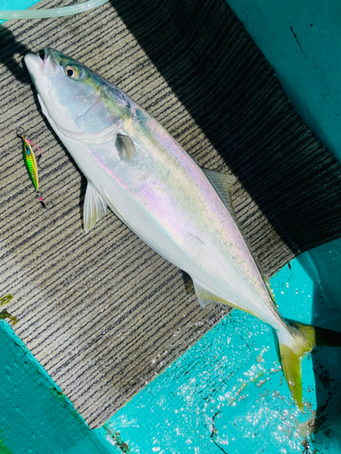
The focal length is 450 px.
Prompt: Along the viewing direction, how far away is the fishing lure at (32, 164)?
a: 41 centimetres b: 78 centimetres c: 22 centimetres
Response: b

Prompt: Width of the silver fish body at (154, 187) please.
a: 5 centimetres b: 2 centimetres c: 20 centimetres d: 10 centimetres
Response: c

Prompt: What is the real-world size of the fishing lure at (32, 164) at its longest?
a: 7 centimetres b: 1 centimetre c: 3 centimetres d: 15 centimetres
Response: d

Prompt: Estimate how far the silver fish body at (154, 187) lies from the fishing lure at (32, 164) in the physical scene.
a: 11 centimetres b: 23 centimetres
Response: b

